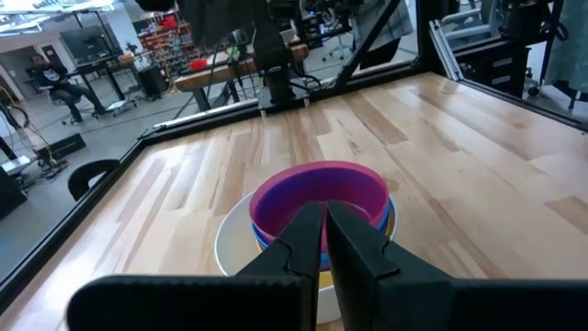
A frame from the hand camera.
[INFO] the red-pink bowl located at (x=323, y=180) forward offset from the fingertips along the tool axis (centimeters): 18.3
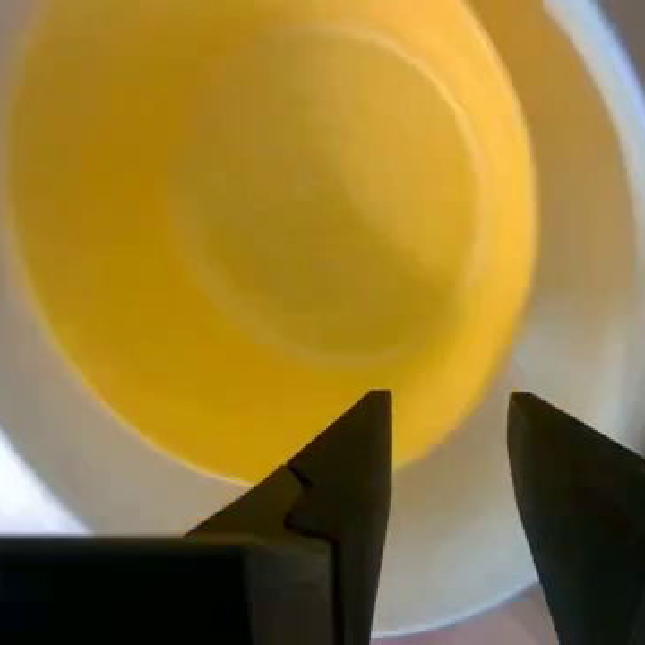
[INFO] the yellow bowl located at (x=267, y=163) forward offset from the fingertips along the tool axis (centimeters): 6.7
